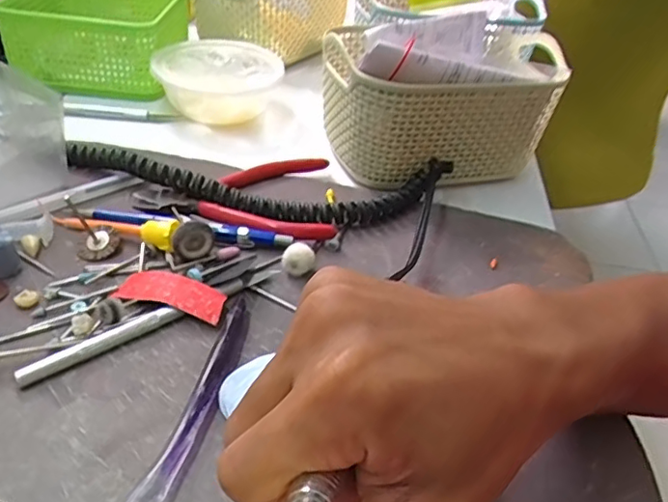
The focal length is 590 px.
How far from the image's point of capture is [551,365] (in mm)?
200

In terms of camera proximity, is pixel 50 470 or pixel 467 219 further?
pixel 467 219

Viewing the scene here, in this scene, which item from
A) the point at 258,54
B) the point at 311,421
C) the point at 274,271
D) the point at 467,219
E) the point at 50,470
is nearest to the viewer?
the point at 311,421

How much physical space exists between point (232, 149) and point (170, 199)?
10.0cm

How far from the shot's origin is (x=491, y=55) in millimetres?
512

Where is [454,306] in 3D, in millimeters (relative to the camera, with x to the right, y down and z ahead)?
(41, 19, 203)

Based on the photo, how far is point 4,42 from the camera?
47.7 centimetres

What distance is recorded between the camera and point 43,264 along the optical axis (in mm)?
325

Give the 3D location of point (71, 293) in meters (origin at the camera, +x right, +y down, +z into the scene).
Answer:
(-0.137, 0.022, 0.308)

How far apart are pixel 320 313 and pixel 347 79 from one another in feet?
0.857

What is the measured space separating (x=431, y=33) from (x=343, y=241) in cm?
21.0

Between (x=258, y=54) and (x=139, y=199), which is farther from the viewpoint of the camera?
(x=258, y=54)

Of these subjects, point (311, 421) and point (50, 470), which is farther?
point (50, 470)

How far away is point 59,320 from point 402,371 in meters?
0.204

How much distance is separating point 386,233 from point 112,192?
0.181 m

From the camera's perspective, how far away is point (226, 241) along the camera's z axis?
0.354m

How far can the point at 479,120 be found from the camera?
1.322 ft

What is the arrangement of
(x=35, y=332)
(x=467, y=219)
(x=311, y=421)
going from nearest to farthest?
1. (x=311, y=421)
2. (x=35, y=332)
3. (x=467, y=219)

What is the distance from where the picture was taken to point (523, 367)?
19.0cm

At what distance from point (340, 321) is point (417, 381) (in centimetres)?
2.6

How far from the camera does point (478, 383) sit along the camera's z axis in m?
0.174

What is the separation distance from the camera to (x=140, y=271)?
1.075 feet

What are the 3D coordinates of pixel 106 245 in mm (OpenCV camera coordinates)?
(-130, -3, 338)
